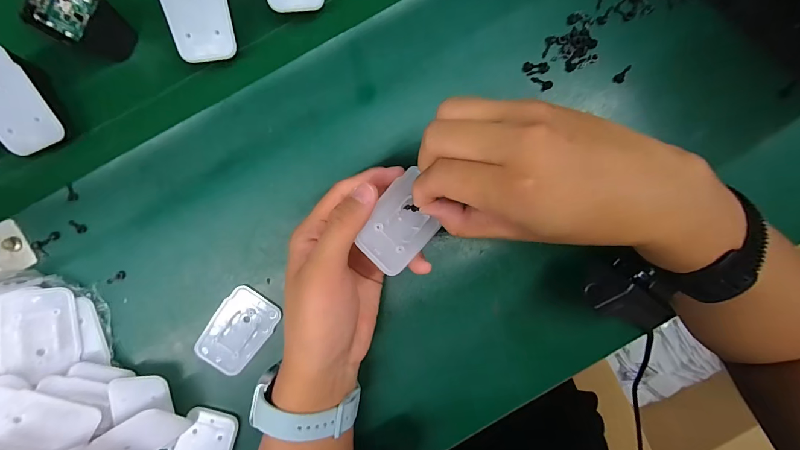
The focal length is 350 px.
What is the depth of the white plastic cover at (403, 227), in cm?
23.0
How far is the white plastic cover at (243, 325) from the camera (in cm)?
28.7
